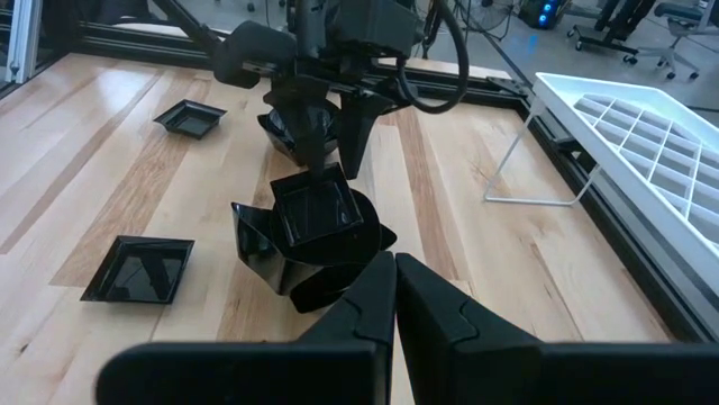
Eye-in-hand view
1. which of the point at (635, 66) and the white lattice rack at (640, 125) does the camera see from farther away
I think the point at (635, 66).
2. What is the direct line distance between the point at (539, 276) and the white lattice rack at (640, 125)?
Somewhere around 16.4 cm.
3. Estimate the distance from the camera to the point at (429, 234).
The depth is 38.5 cm.
